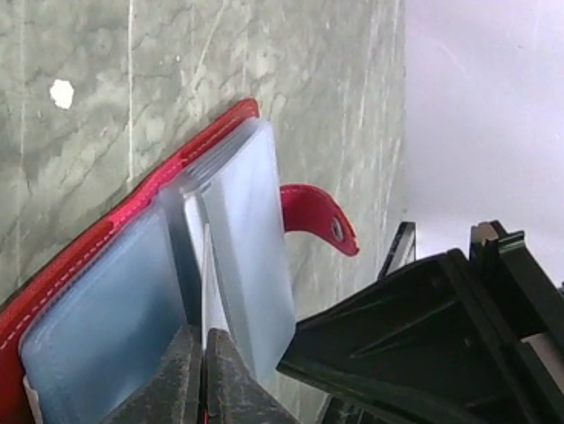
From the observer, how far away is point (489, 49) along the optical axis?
0.587m

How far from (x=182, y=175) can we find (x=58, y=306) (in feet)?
0.221

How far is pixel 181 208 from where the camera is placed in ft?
0.540

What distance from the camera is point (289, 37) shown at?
0.274 m

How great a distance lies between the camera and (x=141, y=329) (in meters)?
0.146

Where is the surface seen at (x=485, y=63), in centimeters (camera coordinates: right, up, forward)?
(18.7, 13.6, 59.3)

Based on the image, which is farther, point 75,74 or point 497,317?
point 497,317

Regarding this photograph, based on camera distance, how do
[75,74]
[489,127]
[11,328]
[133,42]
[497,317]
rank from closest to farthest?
1. [11,328]
2. [75,74]
3. [133,42]
4. [497,317]
5. [489,127]

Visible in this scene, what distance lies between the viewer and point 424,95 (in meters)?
0.622

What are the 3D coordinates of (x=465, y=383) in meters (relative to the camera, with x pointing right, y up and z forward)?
(0.064, -0.060, 0.214)

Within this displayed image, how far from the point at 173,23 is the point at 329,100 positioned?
0.171 metres

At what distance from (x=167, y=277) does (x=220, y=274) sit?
2.8 centimetres

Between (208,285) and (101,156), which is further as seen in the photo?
(208,285)

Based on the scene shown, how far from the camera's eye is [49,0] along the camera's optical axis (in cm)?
12.8

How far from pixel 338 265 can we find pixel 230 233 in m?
0.200

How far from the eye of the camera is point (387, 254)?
54.4 cm

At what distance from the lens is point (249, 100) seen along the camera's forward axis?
0.224 meters

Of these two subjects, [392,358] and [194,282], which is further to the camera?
[392,358]

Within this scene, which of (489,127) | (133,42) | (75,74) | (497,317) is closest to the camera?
(75,74)

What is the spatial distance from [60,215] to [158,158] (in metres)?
0.045

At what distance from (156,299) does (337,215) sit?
9.1 cm

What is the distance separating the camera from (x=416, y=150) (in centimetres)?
64.9

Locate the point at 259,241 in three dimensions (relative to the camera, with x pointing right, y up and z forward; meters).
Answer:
(-0.008, -0.010, 0.209)
